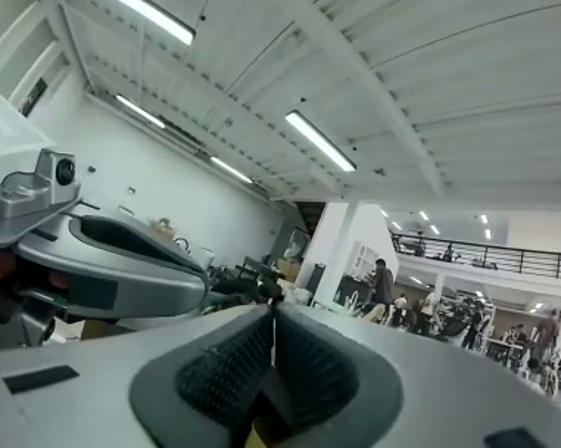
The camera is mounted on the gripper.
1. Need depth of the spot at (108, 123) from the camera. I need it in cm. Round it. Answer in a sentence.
Looking through the camera, the spot at (108, 123) is about 439 centimeters away.
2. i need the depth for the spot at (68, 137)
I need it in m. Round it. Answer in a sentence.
The camera sees the spot at (68, 137) at a depth of 4.05 meters.
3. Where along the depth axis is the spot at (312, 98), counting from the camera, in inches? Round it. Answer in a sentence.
The spot at (312, 98) has a depth from the camera of 106 inches.
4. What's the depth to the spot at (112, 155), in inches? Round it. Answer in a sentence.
The spot at (112, 155) appears at a camera distance of 181 inches.
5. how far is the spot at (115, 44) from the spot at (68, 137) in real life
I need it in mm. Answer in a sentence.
The spot at (68, 137) and the spot at (115, 44) sit about 2965 millimeters from each other.
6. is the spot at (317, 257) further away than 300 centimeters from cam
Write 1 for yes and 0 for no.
1
